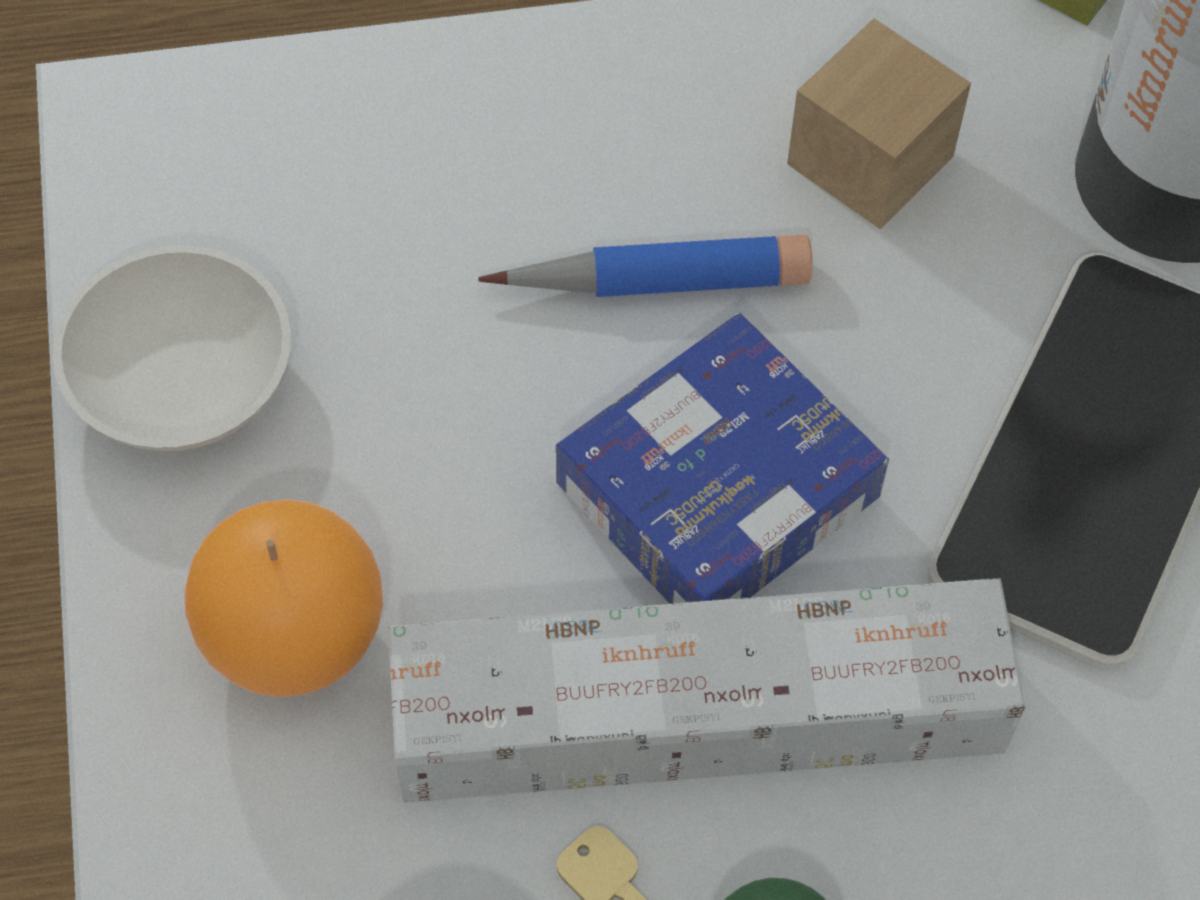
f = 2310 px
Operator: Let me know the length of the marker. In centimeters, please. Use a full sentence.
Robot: The true length of the marker, not its pixel size, is 11.9 centimeters.
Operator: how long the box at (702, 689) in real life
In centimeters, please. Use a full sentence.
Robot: The estimate for the length of the box at (702, 689) is 19.5 centimeters.
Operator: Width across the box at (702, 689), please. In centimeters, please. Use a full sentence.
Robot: The box at (702, 689) is approximately 5.7 centimeters in width.
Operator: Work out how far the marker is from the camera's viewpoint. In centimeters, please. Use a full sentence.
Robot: From where the picture was taken, the marker is about 82.3 centimeters away.
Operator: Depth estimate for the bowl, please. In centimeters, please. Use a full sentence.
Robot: Relative to the camera, the bowl sits at a depth of 82.0 centimeters.
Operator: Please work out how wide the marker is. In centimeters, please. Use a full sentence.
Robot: The breadth of the marker is about 1.7 centimeters.
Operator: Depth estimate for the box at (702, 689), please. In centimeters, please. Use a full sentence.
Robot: The box at (702, 689) appears at a camera distance of 71.9 centimeters.
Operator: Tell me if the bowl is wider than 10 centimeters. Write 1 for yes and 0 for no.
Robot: 0
